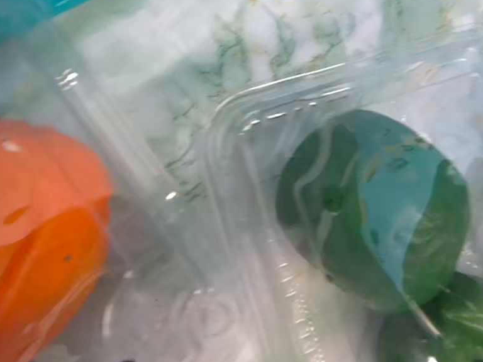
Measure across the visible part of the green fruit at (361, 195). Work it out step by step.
Actual span ~ 7.1 cm
Edge pixels: (301, 142), (451, 273)
Span in pixels = sqrt((451 - 301)**2 + (273 - 142)**2) = 199 px
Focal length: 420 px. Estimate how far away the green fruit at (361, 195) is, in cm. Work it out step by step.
Depth = focal length * actual span / span in pixels = 420 * 7.1 / 199 = 15.0 cm
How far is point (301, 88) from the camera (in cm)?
21.3
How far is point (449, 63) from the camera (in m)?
0.24
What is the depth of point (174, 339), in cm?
17.1
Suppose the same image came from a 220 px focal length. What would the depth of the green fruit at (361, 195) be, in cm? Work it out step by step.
Depth = focal length * actual span / span in pixels = 220 * 7.1 / 199 = 7.8 cm
